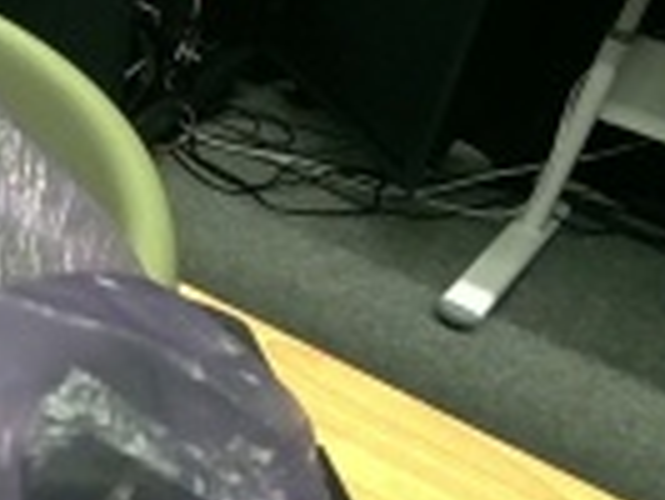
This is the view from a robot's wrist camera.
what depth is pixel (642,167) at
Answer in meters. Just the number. 2.17
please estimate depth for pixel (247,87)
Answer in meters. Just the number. 2.27
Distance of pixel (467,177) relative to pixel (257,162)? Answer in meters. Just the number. 0.38
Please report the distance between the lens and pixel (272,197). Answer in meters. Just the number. 1.97
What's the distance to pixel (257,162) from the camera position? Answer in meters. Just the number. 2.06
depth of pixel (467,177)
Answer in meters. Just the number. 2.11
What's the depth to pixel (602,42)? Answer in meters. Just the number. 1.89
